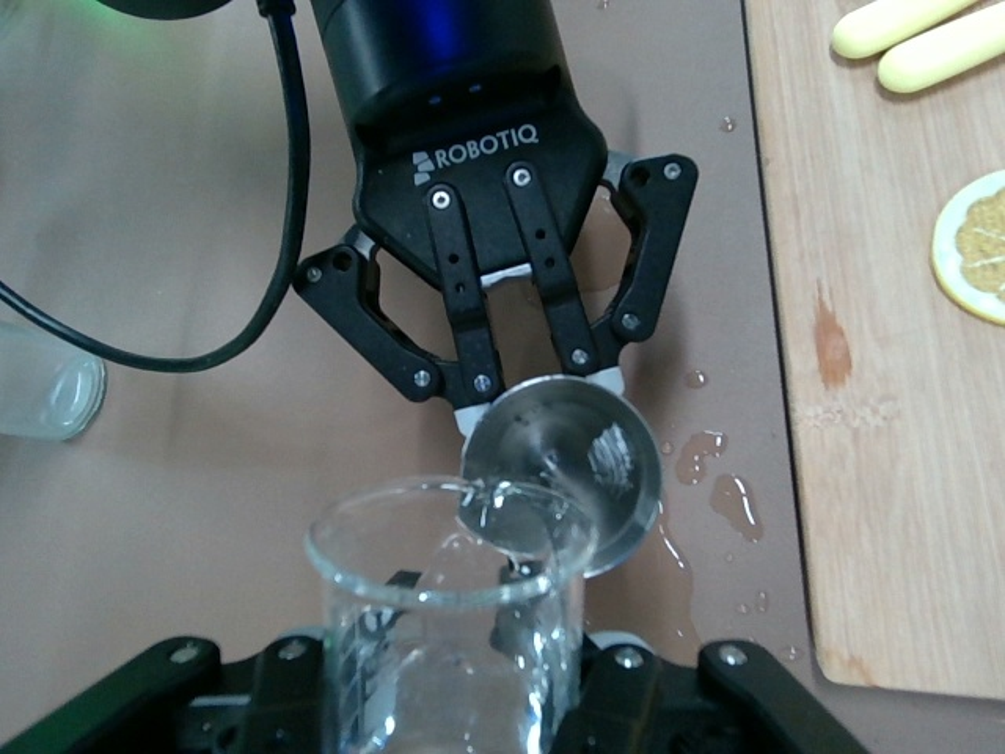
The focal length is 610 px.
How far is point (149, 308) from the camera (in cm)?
43.2
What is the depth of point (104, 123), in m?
0.518
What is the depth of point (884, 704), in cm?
21.3
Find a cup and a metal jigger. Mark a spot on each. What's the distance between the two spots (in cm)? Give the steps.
Cup: pixel (451, 574), depth ~ 14.3 cm
Metal jigger: pixel (559, 432), depth ~ 15.9 cm
Difference across the image ~ 4.2 cm
Depth difference = 15.9 - 14.3 = 1.6 cm
Total distance = sqrt(difference across the image**2 + depth difference**2) = sqrt(4.2**2 + 1.6**2) = 4.5 cm
